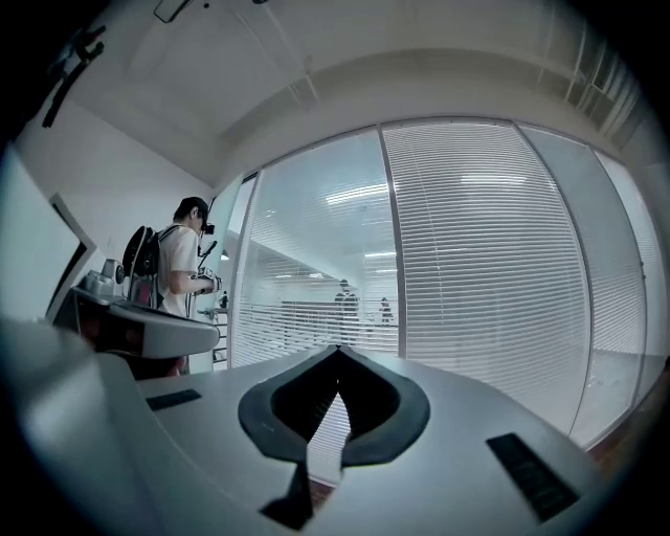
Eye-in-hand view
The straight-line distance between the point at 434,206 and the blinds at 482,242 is 0.25 m.
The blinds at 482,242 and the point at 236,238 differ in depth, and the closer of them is the blinds at 482,242.
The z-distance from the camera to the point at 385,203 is 0.69 m.
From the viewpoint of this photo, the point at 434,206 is 0.60 m away.
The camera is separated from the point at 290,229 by 0.86 m.
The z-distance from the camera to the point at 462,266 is 0.52 m.
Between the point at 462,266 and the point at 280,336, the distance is 0.88 m.
